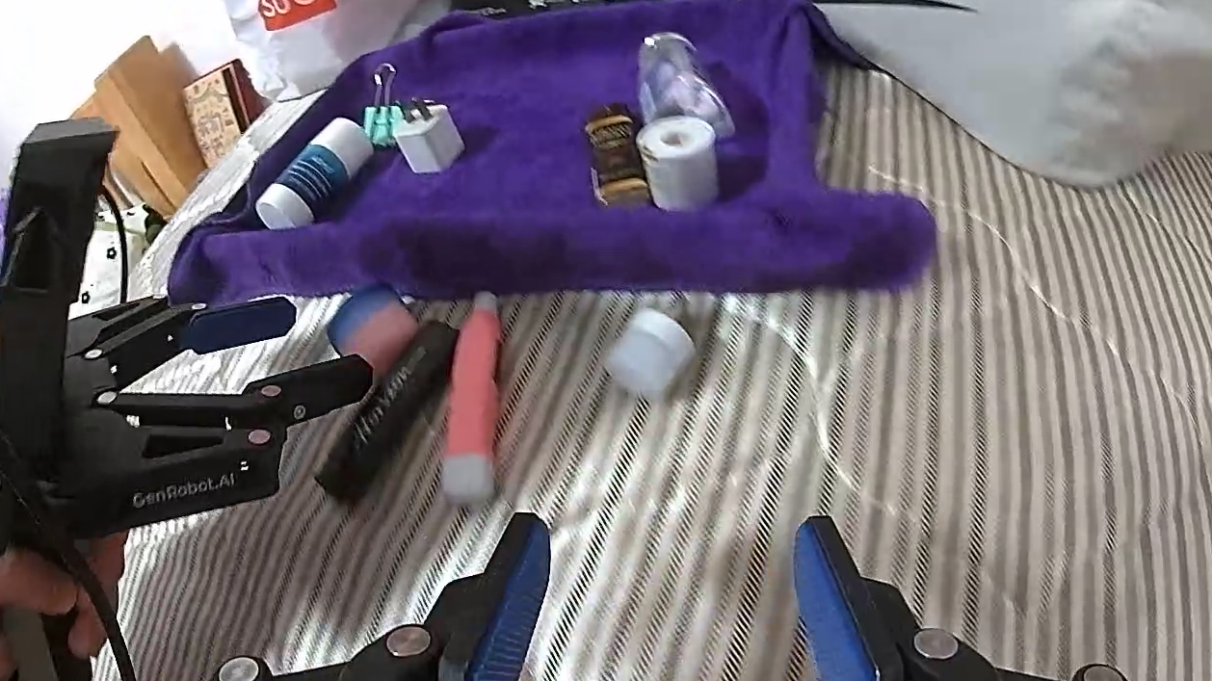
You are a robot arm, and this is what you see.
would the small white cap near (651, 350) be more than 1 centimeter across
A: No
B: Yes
B: Yes
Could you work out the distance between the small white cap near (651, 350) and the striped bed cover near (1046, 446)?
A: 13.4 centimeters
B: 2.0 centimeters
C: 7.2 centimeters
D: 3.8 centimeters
A: 13.4 centimeters
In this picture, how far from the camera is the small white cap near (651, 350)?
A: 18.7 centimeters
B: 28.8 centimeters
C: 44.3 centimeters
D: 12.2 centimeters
A: 18.7 centimeters
